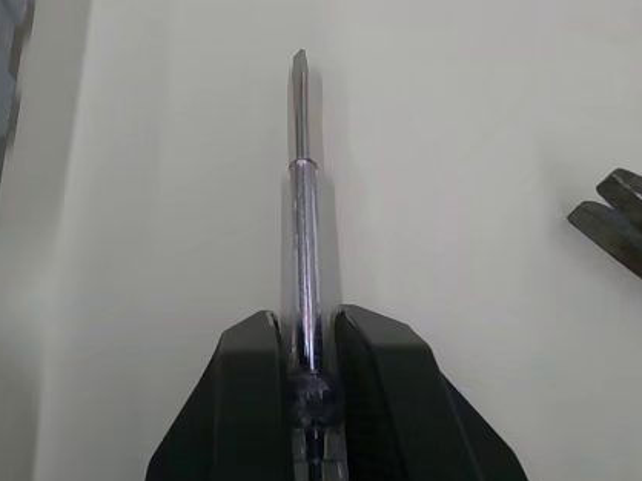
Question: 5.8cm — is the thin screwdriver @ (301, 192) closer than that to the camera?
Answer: nope

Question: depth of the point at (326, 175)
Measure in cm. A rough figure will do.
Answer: The range from the camera to the point at (326, 175) is 11cm.

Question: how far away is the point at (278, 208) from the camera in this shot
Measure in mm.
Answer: The point at (278, 208) lies at roughly 110mm from the camera.

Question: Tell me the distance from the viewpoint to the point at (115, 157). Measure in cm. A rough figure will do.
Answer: The camera sees the point at (115, 157) at a depth of 11cm.

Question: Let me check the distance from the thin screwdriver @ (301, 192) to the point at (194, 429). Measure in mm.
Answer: The distance separating the thin screwdriver @ (301, 192) and the point at (194, 429) is roughly 52mm.

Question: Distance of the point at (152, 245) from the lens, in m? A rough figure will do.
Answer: The point at (152, 245) sits 0.11m from the camera.

